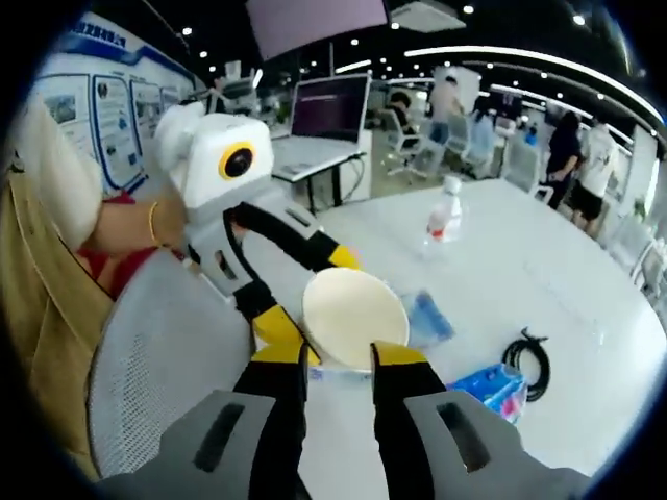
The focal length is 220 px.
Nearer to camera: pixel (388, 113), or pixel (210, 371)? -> Pixel (210, 371).
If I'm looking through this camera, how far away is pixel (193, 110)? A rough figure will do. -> 11 cm.
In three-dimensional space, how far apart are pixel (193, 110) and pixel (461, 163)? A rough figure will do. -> 299 cm.
